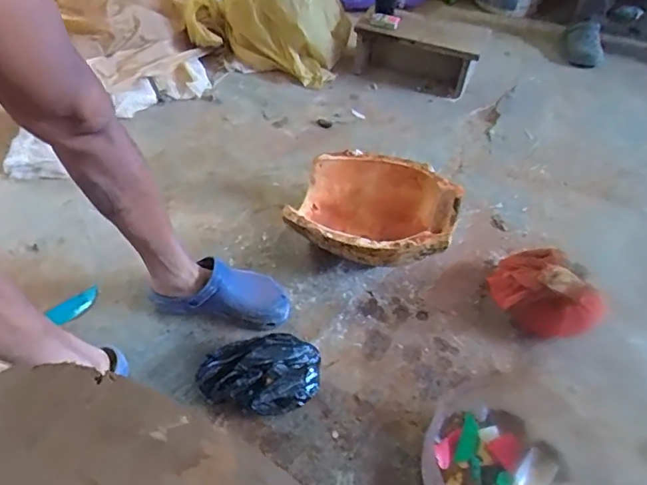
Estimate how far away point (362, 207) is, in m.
1.00
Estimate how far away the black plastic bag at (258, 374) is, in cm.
85.3
